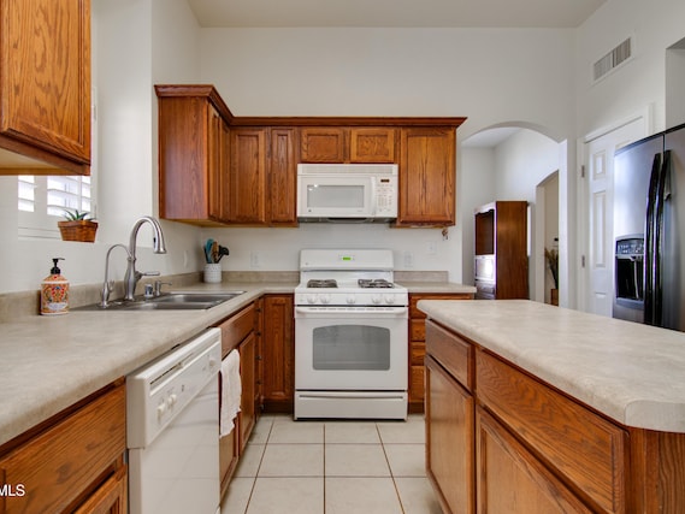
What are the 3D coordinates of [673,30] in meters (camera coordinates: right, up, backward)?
(2.10, 1.44, -2.53)

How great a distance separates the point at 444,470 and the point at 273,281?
83.7 inches

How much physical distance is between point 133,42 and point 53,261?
162cm

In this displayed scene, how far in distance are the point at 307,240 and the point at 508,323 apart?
2.27 metres

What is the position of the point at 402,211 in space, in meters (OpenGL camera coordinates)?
(0.47, 0.36, -3.03)

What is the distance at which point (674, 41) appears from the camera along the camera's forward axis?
2.52 metres

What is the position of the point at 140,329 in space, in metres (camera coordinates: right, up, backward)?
(-0.60, -0.21, -1.10)

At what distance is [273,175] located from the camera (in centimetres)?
299

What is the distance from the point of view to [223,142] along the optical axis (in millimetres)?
2782

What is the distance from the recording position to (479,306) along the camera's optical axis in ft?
5.20

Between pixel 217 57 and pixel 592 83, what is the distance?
3158 mm

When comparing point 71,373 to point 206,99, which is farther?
point 206,99

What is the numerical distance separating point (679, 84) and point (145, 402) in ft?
11.4

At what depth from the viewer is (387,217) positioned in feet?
9.83

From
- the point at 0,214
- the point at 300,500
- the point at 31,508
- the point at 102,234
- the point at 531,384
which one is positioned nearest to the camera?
the point at 31,508

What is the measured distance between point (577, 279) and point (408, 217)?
64.0 inches

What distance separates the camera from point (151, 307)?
178cm

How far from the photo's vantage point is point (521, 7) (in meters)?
3.12

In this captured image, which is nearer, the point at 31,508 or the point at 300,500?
the point at 31,508

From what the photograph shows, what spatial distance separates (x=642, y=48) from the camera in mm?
2786

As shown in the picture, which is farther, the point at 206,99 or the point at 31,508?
the point at 206,99

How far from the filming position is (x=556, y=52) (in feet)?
11.3

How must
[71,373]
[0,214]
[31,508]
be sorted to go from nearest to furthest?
[31,508] < [71,373] < [0,214]
